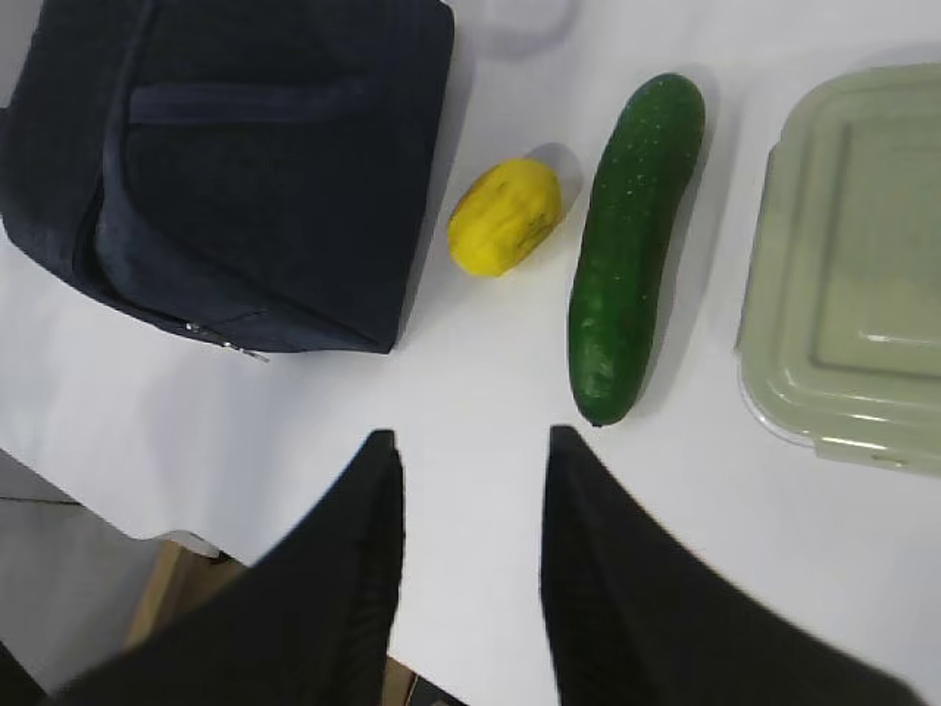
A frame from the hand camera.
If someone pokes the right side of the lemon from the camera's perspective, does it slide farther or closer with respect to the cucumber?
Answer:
farther
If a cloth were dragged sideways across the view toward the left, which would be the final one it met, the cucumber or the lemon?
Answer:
the lemon
